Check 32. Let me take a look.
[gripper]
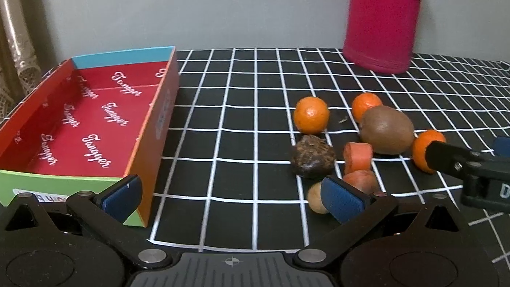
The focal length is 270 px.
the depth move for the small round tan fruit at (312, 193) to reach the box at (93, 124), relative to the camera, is farther
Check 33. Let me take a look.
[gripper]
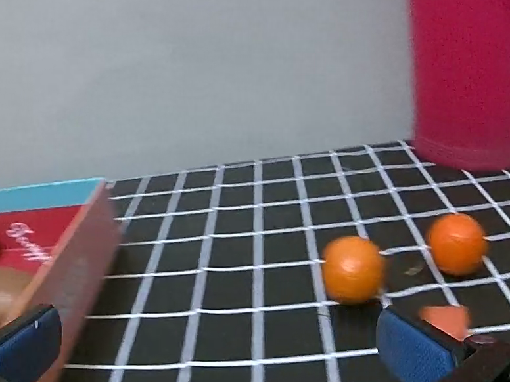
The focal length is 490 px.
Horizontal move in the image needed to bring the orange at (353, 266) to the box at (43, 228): left.
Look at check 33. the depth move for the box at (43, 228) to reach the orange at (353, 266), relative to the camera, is closer
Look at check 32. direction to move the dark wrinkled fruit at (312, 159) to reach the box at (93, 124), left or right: left
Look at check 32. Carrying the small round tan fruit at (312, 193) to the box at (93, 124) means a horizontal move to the left in the frame.
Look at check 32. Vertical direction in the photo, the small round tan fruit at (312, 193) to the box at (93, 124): up.
